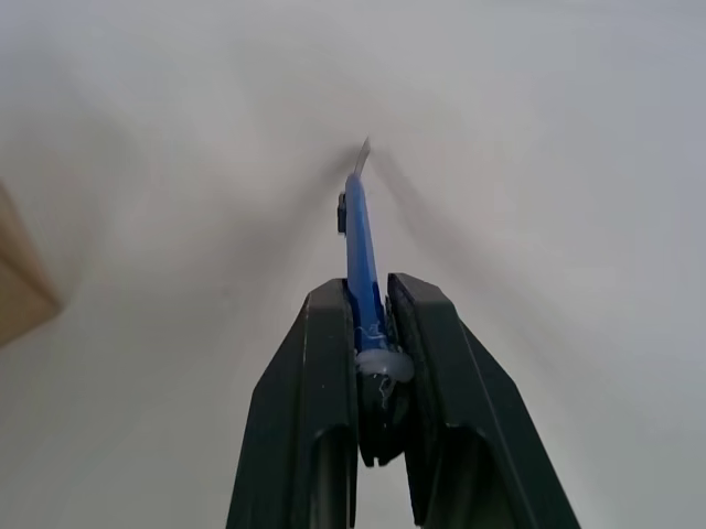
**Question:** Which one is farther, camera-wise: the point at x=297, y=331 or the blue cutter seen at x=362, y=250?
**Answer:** blue cutter seen at x=362, y=250

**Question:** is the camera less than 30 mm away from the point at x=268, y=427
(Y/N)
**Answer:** N

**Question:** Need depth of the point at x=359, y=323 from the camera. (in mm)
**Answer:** 79

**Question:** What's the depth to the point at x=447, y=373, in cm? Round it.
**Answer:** 6

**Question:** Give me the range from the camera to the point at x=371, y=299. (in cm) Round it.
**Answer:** 9

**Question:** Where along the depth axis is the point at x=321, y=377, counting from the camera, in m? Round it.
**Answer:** 0.06

